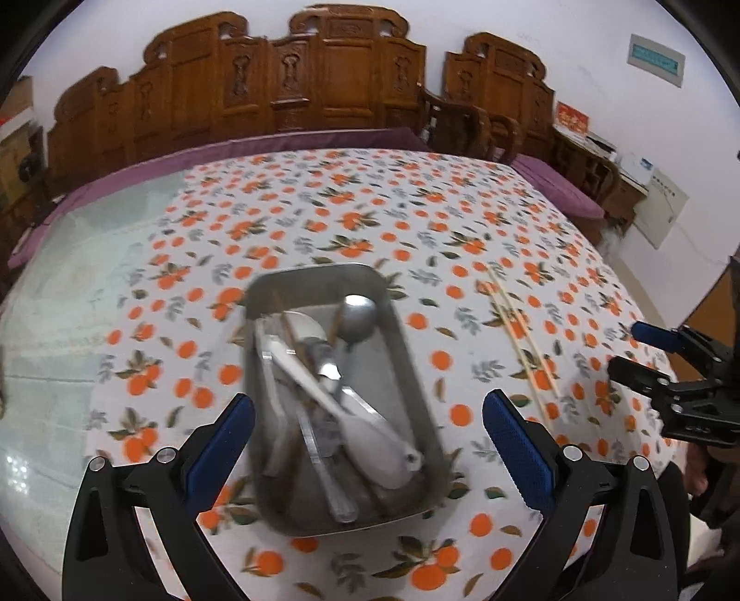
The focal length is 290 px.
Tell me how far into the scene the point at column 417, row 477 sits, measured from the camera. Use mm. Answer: 195 millimeters, roughly.
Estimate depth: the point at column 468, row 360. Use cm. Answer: About 26.8 centimeters from the camera.
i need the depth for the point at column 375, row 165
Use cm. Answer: 53.7 centimeters, roughly.
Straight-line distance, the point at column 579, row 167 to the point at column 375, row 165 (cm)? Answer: I'd say 124.1 centimeters.
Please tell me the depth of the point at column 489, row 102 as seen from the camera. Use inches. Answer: I'd estimate 41.1 inches.
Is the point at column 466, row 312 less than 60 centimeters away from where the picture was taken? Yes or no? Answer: yes
